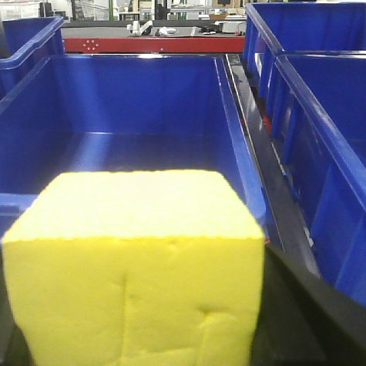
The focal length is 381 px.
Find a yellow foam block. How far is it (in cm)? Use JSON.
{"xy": [136, 266], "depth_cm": 7.5}
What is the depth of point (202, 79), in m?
0.761
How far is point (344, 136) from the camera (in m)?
0.777
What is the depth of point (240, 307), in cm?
8.2
